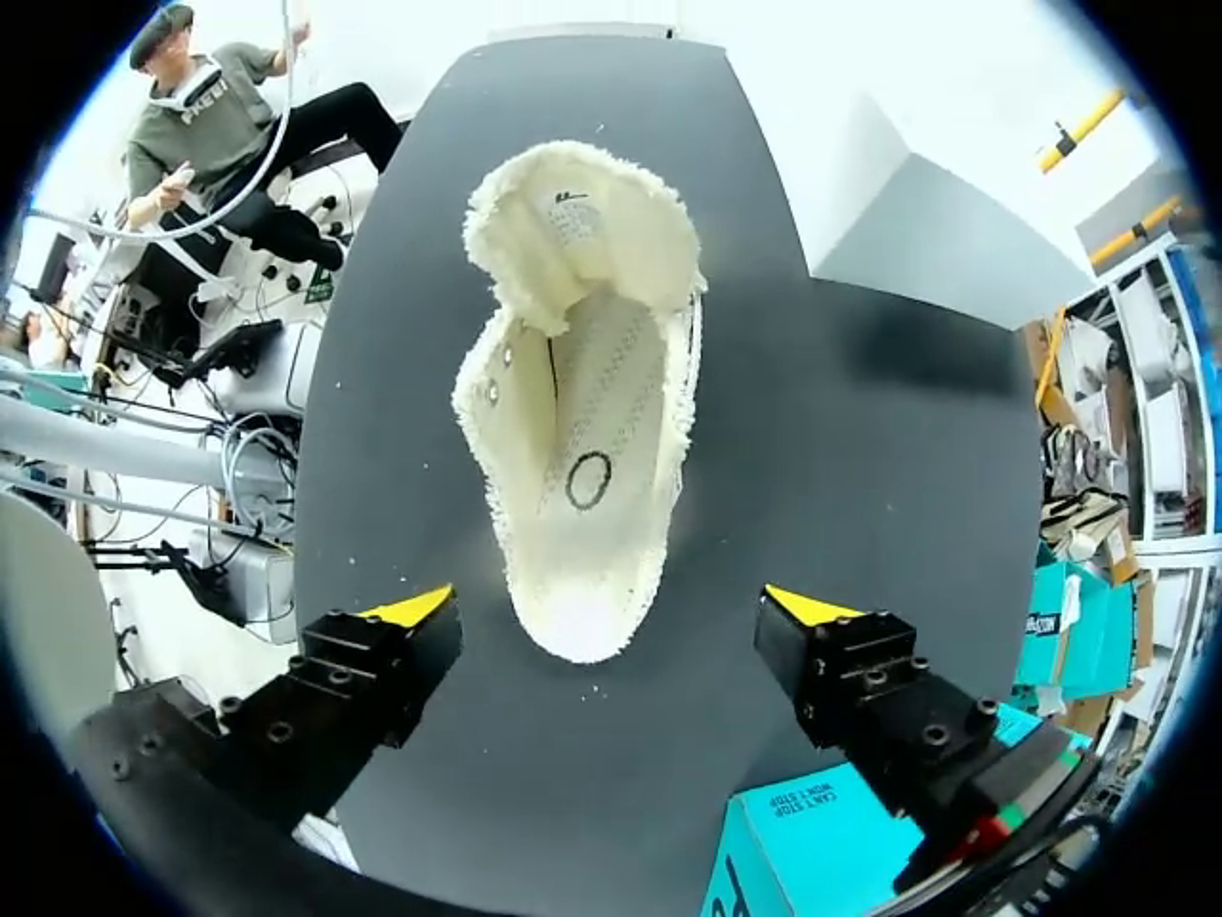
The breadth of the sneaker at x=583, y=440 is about 8.4 cm.
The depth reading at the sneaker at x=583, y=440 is 22.6 cm.
